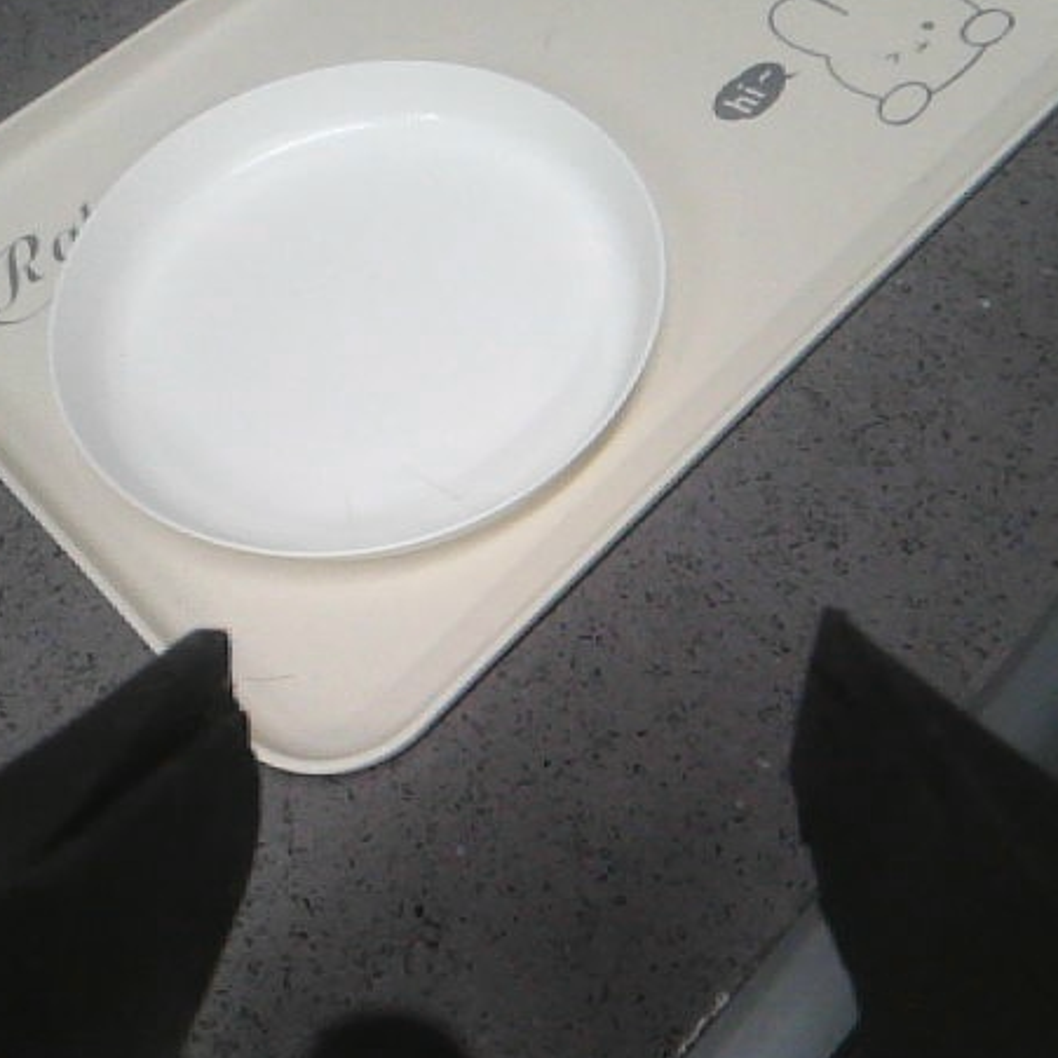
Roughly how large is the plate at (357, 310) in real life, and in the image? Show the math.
Actual size ≈ 18.6 cm
Edge pixels: (52, 309), (662, 309)
Apparent size = 662 − 52 = 610 px
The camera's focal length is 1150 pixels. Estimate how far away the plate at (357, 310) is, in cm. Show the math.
Distance from the camera = focal length × actual size ÷ apparent size = 1150 × 18.6 ÷ 610 = 35.1 cm
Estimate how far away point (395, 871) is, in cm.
27.6
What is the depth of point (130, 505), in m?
0.336
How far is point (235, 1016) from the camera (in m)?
0.263
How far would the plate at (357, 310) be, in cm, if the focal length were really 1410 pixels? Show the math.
Distance from the camera = focal length × actual size ÷ apparent size = 1410 × 18.6 ÷ 610 = 43.0 cm
